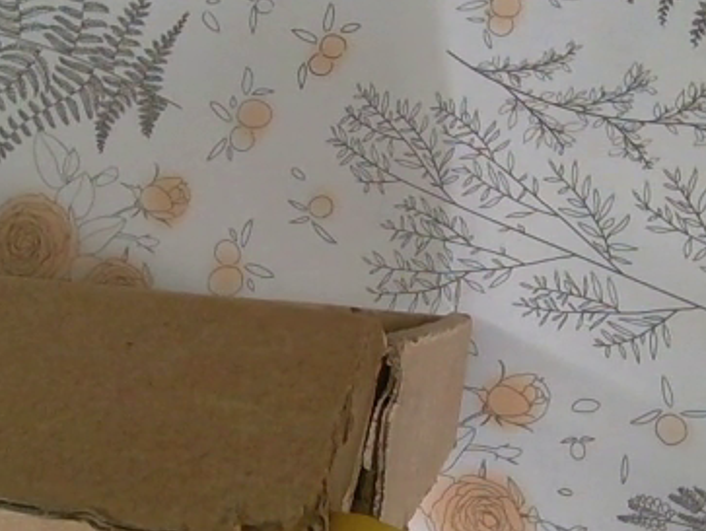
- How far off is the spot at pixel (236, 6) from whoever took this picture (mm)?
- 281 millimeters
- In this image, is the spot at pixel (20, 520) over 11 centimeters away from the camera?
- No
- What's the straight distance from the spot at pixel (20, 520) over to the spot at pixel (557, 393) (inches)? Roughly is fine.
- 8 inches
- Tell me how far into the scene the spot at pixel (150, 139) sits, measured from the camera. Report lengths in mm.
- 279 millimeters
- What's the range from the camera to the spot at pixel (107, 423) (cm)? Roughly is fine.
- 9 centimeters
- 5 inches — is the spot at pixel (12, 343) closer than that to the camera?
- Yes
